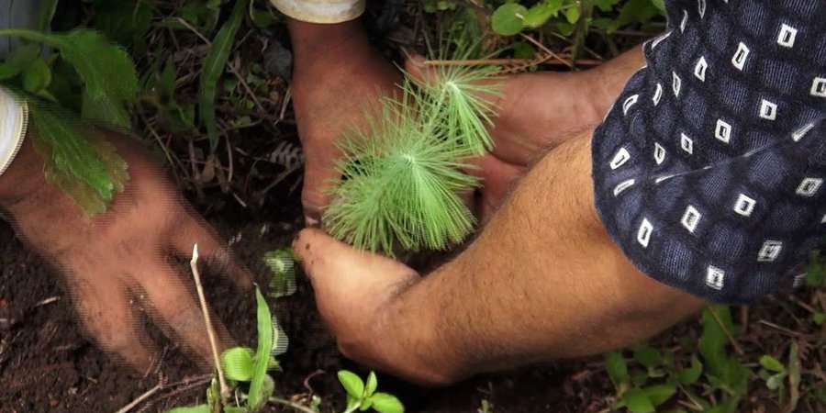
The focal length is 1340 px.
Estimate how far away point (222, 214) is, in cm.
109.9
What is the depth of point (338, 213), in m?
1.026
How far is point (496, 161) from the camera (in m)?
1.051
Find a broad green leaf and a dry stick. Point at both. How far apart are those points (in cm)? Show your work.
Broad green leaf: at (77, 157), depth ~ 92.9 cm
Dry stick: at (209, 325), depth ~ 86.3 cm
Gap in the image plane ~ 15.0 cm
Depth gap = 92.9 - 86.3 = 6.6 cm
Straight-line distance = sqrt(gap in the image plane**2 + depth gap**2) = sqrt(15.0**2 + 6.6**2) = 16.4 cm
